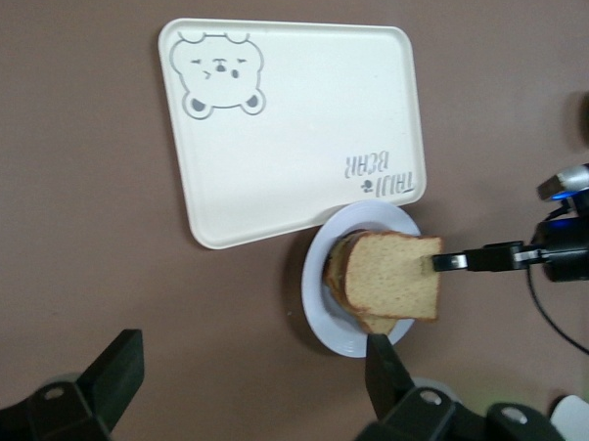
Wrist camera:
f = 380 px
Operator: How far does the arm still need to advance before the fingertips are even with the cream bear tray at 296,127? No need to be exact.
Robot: It's 354mm.
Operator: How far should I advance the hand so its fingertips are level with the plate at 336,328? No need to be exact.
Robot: 341mm in the pointing direction.
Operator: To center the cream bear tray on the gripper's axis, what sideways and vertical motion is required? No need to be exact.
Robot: Jog 33mm right and 142mm up.
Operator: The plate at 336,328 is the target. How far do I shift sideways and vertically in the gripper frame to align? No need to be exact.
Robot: The gripper should go 87mm right and 128mm down.
